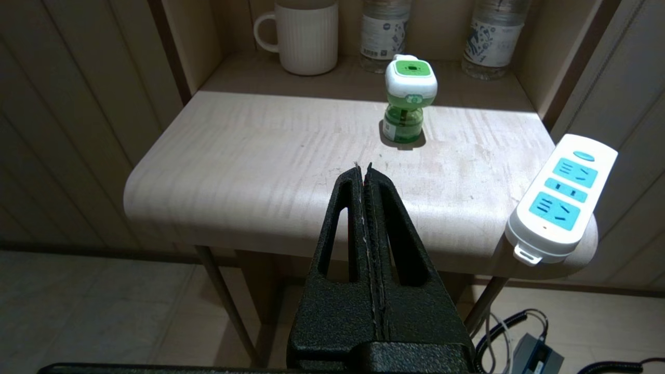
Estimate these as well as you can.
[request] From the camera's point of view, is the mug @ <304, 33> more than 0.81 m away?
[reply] nope
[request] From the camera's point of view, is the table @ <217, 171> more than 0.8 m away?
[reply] nope
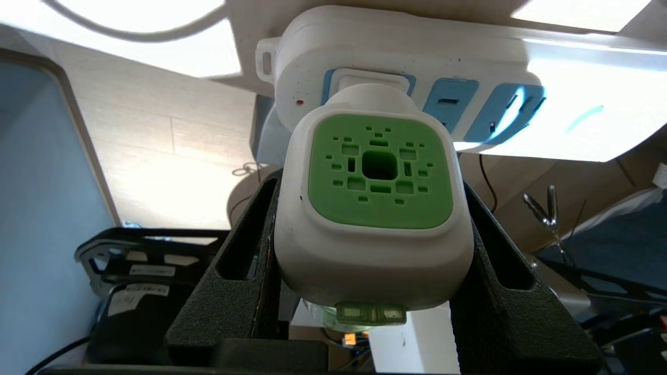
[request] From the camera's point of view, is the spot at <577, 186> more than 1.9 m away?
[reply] nope
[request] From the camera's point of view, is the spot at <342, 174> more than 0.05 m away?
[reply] yep
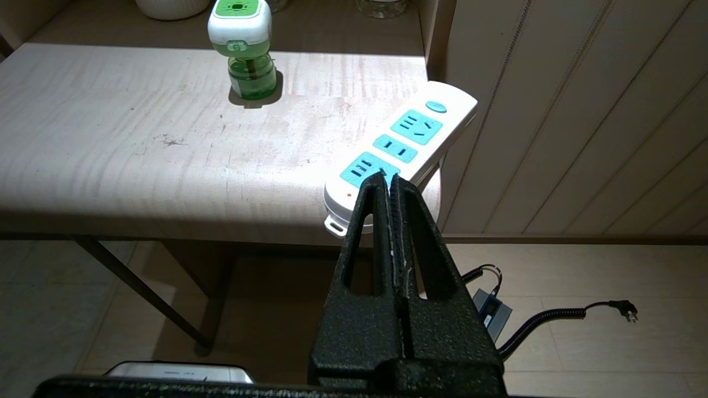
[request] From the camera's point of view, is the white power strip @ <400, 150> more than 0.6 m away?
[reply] nope
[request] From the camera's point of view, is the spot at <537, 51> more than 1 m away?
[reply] nope
